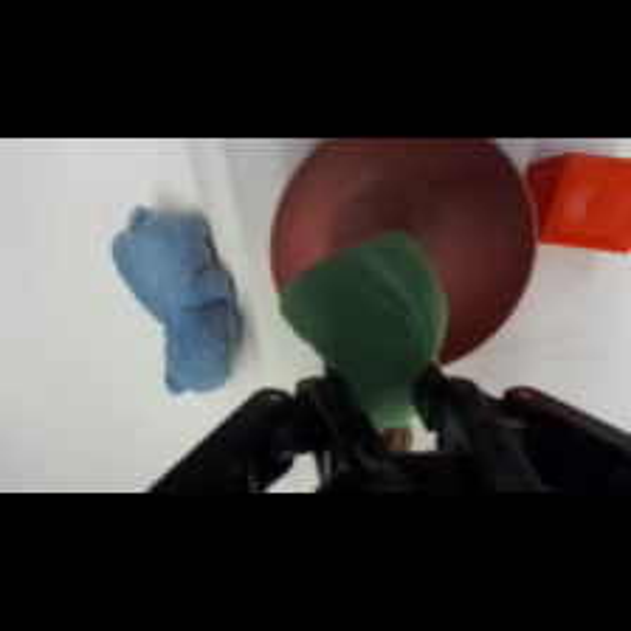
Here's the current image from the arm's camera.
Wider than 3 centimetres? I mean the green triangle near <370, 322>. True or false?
True
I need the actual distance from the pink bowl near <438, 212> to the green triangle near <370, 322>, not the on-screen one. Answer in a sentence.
The pink bowl near <438, 212> and the green triangle near <370, 322> sit about 17.3 centimetres from each other.
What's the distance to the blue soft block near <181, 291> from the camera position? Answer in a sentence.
The blue soft block near <181, 291> lies at roughly 27.3 centimetres from the camera.
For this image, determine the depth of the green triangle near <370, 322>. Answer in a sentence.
From where the picture was taken, the green triangle near <370, 322> is about 14.1 centimetres away.
